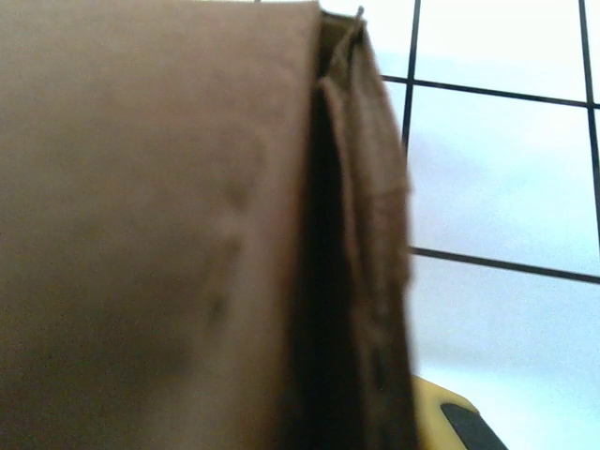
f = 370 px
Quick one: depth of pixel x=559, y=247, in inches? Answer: 7.0 in.
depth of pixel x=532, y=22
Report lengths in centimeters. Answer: 22.4 cm.
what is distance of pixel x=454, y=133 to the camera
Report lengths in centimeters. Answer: 20.0 cm.
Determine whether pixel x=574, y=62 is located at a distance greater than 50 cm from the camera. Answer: No.
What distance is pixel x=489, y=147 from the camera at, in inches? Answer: 7.7 in.
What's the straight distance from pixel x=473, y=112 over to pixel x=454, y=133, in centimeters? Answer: 1.8 cm.
